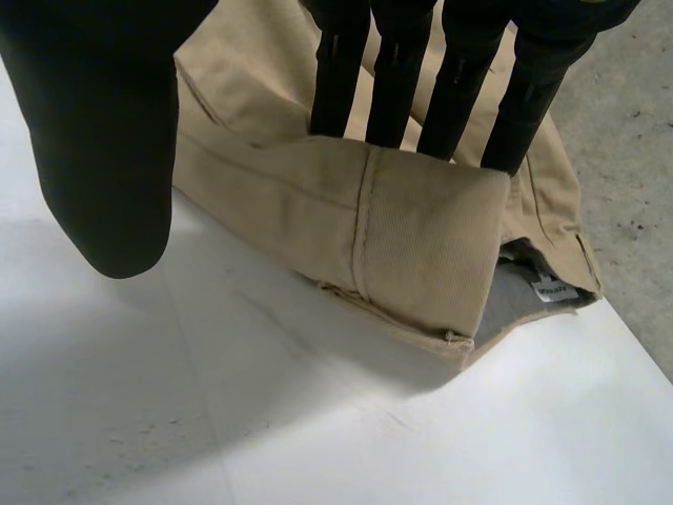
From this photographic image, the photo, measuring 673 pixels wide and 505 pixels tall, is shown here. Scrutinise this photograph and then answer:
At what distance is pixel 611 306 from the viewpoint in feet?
1.601

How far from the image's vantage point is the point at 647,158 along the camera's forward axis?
1.588ft

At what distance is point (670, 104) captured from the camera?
0.470 m

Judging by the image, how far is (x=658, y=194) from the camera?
1.566 ft

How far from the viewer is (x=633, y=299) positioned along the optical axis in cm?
49.5

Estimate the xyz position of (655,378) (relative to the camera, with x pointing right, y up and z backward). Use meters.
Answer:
(0.330, -0.132, -0.419)

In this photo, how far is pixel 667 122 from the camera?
47.2 centimetres

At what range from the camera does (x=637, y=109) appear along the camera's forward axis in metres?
0.490

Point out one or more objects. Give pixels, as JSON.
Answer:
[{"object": "label", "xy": [553, 291]}, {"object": "cloth", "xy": [400, 233]}]

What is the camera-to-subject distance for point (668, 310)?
47.3 cm
